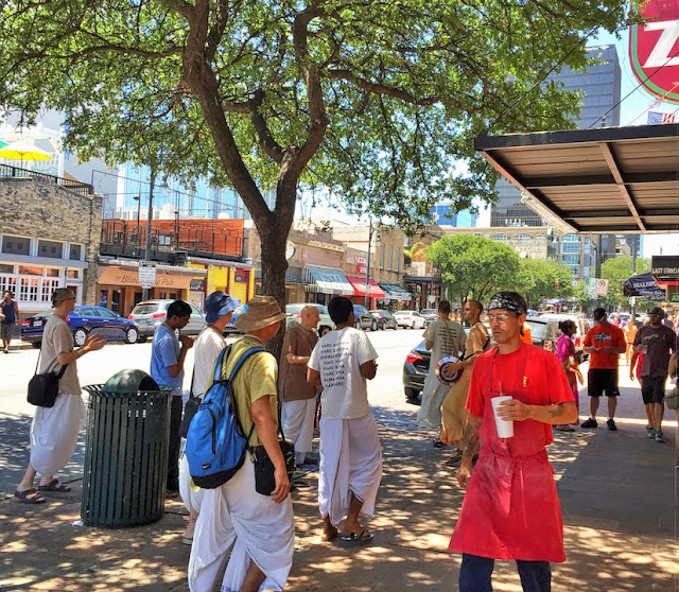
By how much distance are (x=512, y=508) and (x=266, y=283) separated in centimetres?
527

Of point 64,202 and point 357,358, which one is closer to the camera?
point 357,358

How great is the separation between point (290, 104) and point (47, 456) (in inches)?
325

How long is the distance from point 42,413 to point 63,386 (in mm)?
274

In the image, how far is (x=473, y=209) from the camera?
41.0ft

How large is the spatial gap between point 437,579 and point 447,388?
14.5 feet

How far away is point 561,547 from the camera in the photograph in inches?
129

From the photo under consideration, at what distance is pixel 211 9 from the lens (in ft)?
32.8

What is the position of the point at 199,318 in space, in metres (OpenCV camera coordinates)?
(-5.80, 0.95, 29.52)

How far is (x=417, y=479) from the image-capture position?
7.33m

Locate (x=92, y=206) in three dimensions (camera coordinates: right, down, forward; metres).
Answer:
(-11.21, -4.08, 32.25)

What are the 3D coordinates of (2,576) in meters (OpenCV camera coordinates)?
(-2.05, 1.71, 4.32)

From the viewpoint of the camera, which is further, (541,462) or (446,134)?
(446,134)

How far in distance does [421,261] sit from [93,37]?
6612cm

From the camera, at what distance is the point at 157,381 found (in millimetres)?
6098

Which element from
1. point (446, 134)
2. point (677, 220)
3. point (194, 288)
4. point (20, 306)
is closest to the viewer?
point (677, 220)

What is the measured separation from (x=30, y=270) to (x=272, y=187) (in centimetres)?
1821

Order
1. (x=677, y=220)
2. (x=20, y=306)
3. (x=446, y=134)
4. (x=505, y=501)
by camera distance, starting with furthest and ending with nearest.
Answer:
(x=20, y=306), (x=446, y=134), (x=677, y=220), (x=505, y=501)

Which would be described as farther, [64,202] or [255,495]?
[64,202]

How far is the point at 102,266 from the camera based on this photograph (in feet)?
110

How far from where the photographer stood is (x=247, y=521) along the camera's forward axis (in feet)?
11.8

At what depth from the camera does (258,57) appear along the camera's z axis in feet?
34.0

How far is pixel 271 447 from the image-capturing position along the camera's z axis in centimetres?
349
